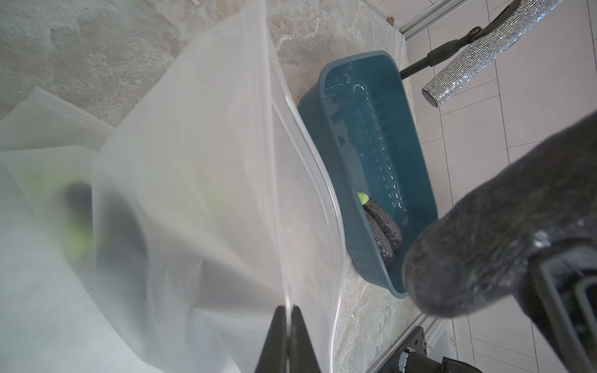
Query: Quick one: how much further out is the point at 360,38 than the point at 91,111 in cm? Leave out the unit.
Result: 27.0
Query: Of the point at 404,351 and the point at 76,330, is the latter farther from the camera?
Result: no
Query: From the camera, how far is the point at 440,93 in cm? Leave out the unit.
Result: 32.1
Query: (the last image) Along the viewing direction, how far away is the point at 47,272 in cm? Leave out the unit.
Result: 15.2
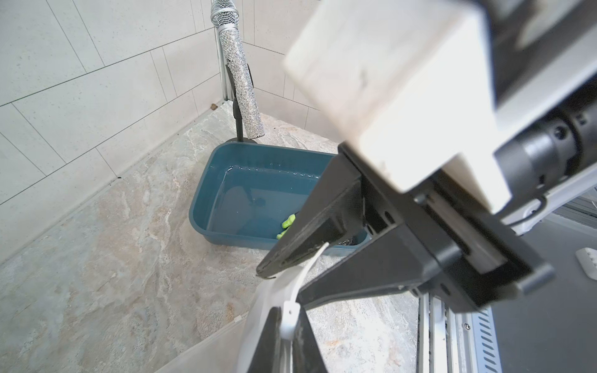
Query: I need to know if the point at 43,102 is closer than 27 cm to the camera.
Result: no
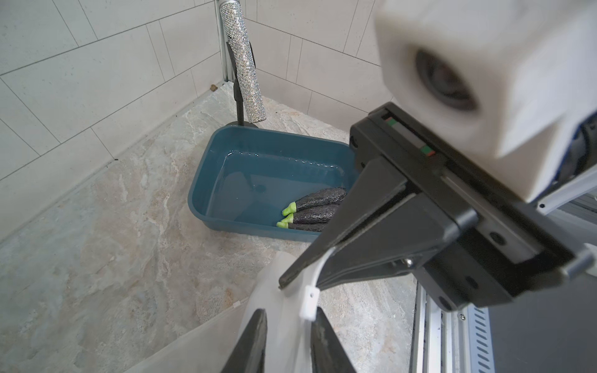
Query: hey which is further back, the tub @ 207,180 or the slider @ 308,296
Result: tub
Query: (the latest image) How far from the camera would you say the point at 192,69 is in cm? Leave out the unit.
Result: 60.0
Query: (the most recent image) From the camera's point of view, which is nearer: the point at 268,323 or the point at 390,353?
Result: point at 268,323
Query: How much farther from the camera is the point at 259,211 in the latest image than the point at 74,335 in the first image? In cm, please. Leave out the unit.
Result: 29.8
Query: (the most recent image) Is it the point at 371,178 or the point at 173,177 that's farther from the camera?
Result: point at 173,177
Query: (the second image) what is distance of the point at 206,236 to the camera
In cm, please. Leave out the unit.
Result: 39.0
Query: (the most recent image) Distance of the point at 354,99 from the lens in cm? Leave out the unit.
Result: 63.3
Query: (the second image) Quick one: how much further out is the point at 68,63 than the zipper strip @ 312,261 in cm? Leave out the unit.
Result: 25.2
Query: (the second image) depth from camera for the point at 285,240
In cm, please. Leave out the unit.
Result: 12.4
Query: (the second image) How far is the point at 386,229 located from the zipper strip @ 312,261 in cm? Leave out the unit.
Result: 4.1
